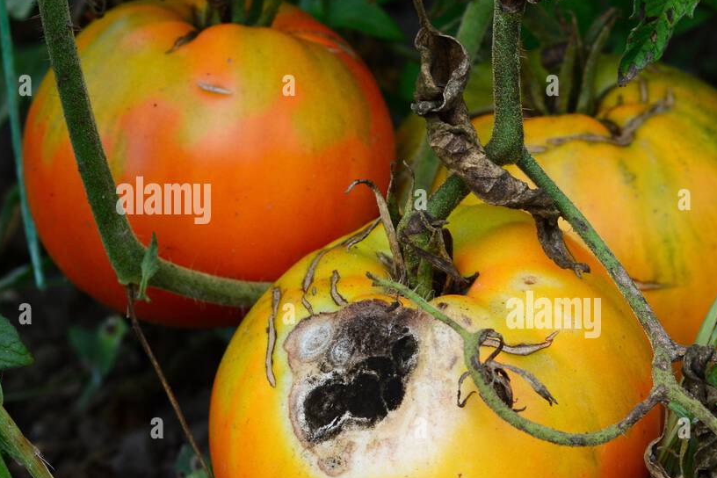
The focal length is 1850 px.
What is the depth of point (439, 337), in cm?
34.6
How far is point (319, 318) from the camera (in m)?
0.355
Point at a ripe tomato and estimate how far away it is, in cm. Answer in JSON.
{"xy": [426, 467], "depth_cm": 33.7}
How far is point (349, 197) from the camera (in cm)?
40.5
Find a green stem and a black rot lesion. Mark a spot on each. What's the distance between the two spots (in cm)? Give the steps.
Green stem: at (602, 257), depth ≈ 34.3 cm
Black rot lesion: at (351, 367), depth ≈ 34.8 cm
Difference in the image plane ≈ 5.1 cm
Depth difference = 34.8 − 34.3 = 0.5 cm
Straight-line distance = √(difference in the image plane² + depth difference²) = √(5.1² + 0.5²) = 5.1 cm
